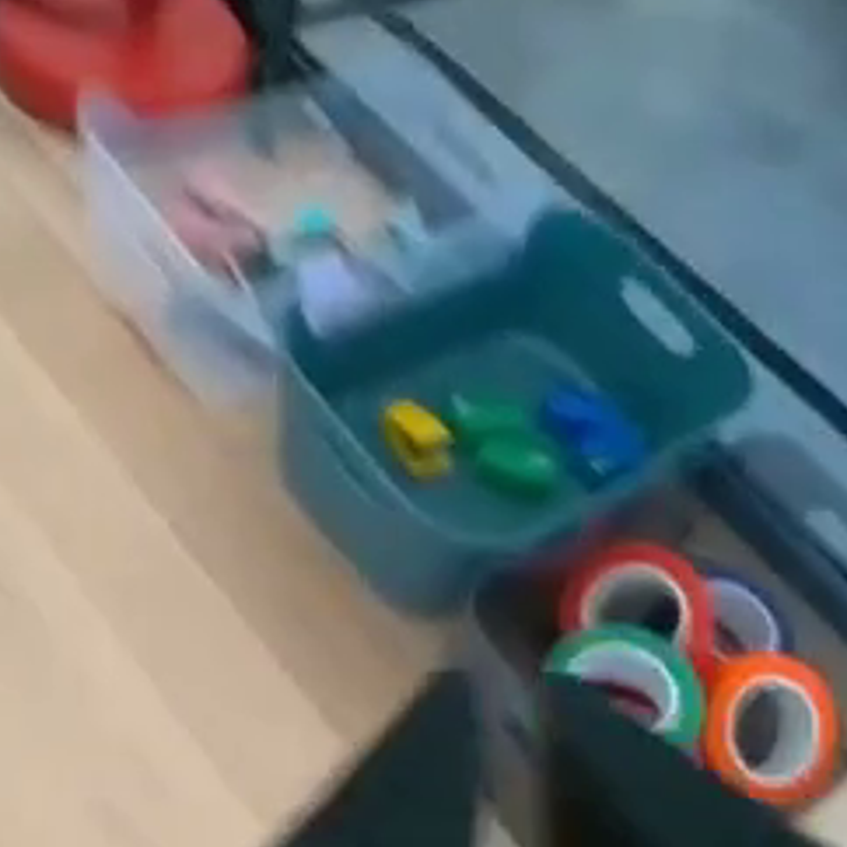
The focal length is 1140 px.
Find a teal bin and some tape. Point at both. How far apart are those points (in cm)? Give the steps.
Teal bin: at (572, 316), depth ≈ 59.3 cm
Tape: at (610, 656), depth ≈ 44.8 cm
Offset across the image ≈ 16.0 cm
Depth offset = 59.3 − 44.8 = 14.5 cm
Straight-line distance = √(offset across the image² + depth offset²) = √(16.0² + 14.5²) = 21.6 cm
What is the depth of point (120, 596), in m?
0.469
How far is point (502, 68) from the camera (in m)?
2.311
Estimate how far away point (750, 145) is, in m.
2.389
